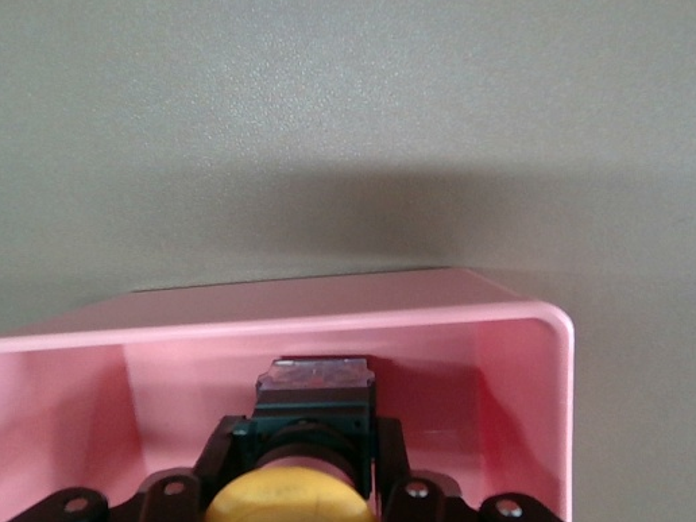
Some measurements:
Locate the pink box and estimate the distance from the camera (millimetres). -> (528, 379), 139mm
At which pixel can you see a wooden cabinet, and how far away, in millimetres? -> This photo doesn't show any wooden cabinet.
Depth of the surface at (668, 225) from the viewer? -> 173mm
